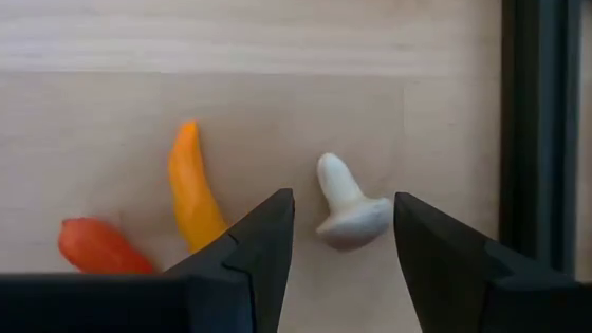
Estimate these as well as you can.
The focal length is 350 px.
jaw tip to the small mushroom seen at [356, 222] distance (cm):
1.0
